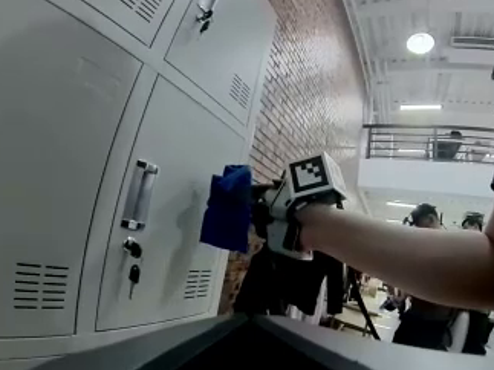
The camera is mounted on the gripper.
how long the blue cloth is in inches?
Estimated 6.1 inches.
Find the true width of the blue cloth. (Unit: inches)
It's about 3.2 inches across.
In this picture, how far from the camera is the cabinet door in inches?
Looks like 15.4 inches.
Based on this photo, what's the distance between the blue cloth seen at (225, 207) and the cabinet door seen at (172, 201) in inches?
The distance is about 3.8 inches.
